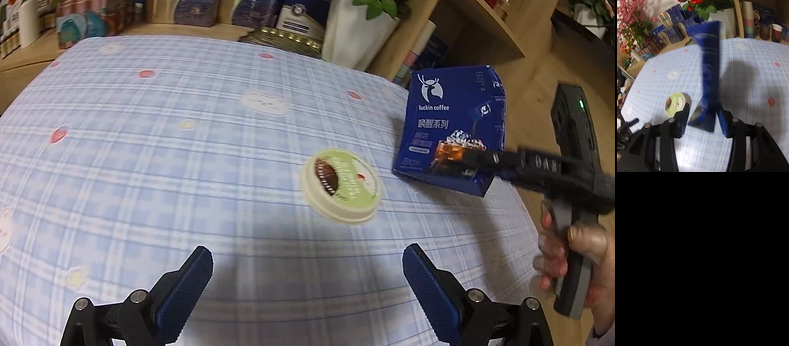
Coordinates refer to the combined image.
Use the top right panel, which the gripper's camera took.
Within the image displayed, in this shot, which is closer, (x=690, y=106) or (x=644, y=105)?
(x=690, y=106)

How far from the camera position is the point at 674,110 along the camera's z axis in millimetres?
215

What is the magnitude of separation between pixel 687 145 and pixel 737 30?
56.9 cm

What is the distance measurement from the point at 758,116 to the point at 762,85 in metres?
0.09

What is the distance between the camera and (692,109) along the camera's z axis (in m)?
0.22

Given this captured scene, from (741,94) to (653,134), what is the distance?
0.21 meters

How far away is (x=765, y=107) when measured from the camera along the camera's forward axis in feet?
0.51

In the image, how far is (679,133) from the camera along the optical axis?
65 mm

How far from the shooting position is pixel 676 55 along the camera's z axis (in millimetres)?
426

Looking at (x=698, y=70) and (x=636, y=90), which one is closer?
(x=698, y=70)

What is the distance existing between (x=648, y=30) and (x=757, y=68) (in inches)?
46.29

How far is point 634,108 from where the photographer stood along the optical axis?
315mm

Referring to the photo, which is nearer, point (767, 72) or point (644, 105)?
point (767, 72)

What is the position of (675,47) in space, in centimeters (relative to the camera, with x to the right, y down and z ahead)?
(-22.5, -31.4, 58.3)

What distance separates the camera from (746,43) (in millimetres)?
300

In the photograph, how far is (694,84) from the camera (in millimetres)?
267

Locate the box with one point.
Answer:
[710,73]

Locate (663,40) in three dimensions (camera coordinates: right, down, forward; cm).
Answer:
(-38.6, -44.3, 63.2)
